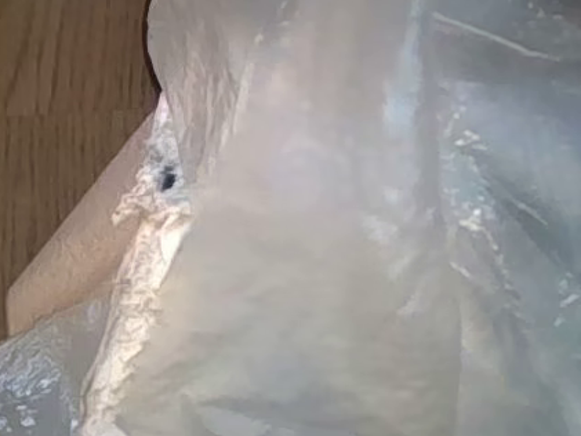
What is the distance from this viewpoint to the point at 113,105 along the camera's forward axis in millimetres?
721

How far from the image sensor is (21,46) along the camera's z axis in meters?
0.724

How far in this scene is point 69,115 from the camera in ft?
2.350

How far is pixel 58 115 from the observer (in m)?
0.716

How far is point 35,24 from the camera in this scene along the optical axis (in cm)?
72.9
